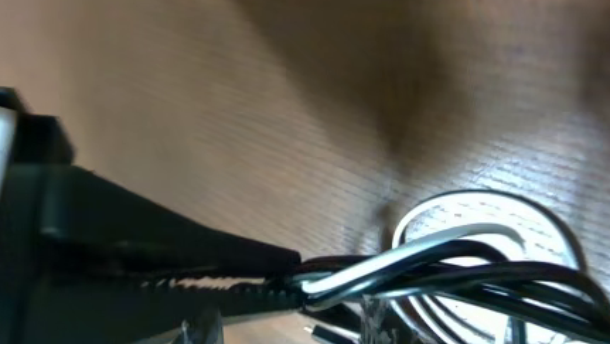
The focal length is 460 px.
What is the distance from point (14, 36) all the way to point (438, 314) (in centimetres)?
42.0

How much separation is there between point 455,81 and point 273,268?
9.7 centimetres

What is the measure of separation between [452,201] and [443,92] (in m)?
0.043

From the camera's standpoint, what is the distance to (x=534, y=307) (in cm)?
12.9

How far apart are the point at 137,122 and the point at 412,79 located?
0.658 feet

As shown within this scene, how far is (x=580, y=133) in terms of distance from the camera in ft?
0.504

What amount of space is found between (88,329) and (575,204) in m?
0.156

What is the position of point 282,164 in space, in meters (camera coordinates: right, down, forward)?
(-0.012, -0.004, 0.237)

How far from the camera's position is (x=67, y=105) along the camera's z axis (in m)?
0.369

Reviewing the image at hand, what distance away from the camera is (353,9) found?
19.4 cm

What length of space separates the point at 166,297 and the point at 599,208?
0.460ft

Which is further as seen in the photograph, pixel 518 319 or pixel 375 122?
pixel 375 122

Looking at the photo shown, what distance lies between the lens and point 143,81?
29.6cm

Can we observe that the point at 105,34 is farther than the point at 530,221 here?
Yes

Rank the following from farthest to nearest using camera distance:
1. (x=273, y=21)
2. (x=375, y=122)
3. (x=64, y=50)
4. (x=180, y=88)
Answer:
(x=64, y=50), (x=180, y=88), (x=273, y=21), (x=375, y=122)

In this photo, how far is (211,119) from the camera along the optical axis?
26.3 cm

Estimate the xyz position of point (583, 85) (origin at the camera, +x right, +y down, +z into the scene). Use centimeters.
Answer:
(8.8, -2.7, 15.0)

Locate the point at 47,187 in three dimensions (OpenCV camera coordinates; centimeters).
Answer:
(-6.7, 0.4, 11.6)

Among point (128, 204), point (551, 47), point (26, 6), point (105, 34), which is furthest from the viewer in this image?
point (26, 6)

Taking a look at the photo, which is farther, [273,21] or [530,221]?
[273,21]

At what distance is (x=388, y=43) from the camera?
0.187 m

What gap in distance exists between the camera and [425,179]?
0.190m

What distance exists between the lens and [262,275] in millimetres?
143
